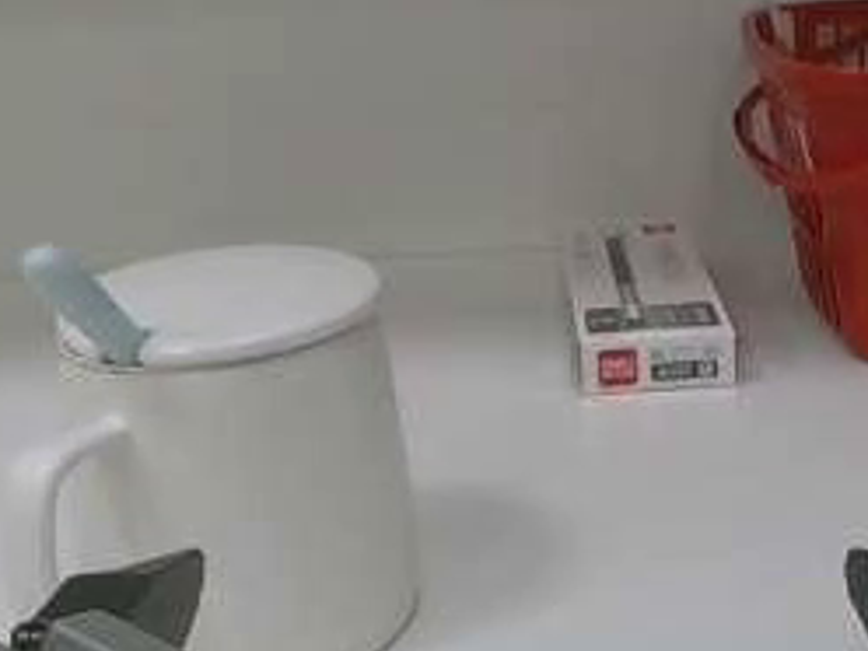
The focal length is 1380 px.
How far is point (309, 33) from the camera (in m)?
0.66
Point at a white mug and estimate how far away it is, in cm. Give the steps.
Location: (246, 442)
Edges: (12, 469), (404, 469)
Apparent size = 404 − 12 = 392 px
Physical size ≈ 10.0 cm
Distance = focal length × physical size / apparent size = 1380 × 10.0 / 392 = 35.2 cm
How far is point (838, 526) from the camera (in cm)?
40.9
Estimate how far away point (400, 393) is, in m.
0.53
